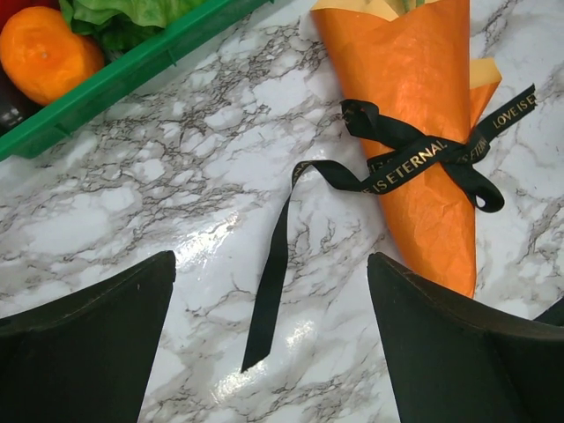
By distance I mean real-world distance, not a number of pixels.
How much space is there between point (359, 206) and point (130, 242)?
0.235 metres

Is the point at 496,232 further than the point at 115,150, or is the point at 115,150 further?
the point at 496,232

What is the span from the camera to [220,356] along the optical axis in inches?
13.42

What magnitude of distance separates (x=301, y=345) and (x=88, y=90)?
0.305 meters

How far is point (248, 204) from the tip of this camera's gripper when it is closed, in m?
0.210

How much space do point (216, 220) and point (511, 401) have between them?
31.1cm

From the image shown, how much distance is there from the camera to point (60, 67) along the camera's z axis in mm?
292

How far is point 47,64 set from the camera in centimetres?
29.0

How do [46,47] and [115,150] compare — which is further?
[115,150]

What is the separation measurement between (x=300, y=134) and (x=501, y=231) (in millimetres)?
248

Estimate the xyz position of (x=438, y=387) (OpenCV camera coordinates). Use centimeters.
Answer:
(3.8, 4.2, 8.4)

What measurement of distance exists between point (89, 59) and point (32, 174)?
0.129 metres

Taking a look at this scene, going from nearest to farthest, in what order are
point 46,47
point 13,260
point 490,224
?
1. point 46,47
2. point 13,260
3. point 490,224

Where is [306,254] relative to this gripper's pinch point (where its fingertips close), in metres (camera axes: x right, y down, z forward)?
(0.029, 0.021, 0.208)

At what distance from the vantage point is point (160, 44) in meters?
0.295

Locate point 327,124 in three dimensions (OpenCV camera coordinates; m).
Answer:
(0.046, -0.097, 0.369)

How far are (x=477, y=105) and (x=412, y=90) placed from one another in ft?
0.309

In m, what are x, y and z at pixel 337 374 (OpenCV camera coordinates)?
(0.055, 0.163, 0.351)

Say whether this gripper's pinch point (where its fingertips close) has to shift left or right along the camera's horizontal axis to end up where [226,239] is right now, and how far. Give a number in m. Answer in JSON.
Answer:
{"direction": "left", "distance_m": 0.052}

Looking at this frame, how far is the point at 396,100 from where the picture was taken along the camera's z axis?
1.056ft

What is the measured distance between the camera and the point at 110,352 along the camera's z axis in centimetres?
9.5

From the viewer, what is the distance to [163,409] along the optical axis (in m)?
0.332

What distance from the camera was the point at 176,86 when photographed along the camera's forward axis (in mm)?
357

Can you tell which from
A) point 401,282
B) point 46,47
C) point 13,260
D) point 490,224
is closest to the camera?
point 401,282

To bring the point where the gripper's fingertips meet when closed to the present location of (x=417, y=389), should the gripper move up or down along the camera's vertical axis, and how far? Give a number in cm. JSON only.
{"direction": "down", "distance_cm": 3.1}

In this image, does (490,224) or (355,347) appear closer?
(355,347)

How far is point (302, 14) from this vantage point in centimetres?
37.6
